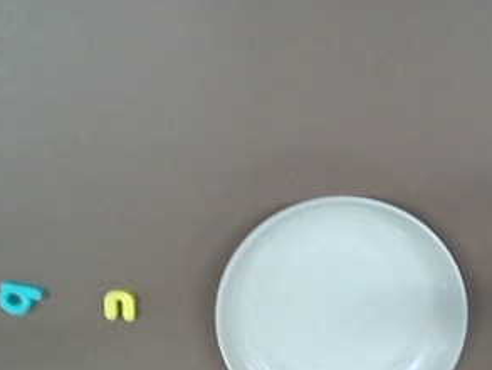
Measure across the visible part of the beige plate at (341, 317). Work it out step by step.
Real size ~ 19.8 cm
Edges: (215, 316), (467, 316)
Size in pixels = 467 - 215 = 252 px
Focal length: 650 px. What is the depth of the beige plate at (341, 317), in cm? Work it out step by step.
Depth = focal length * real size / size in pixels = 650 * 19.8 / 252 = 51.1 cm
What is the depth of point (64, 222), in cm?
50.6
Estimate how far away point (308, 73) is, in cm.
48.5
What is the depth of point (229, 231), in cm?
51.4
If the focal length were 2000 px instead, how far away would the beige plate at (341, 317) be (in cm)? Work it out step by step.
Depth = focal length * real size / size in pixels = 2000 * 19.8 / 252 = 157.1 cm
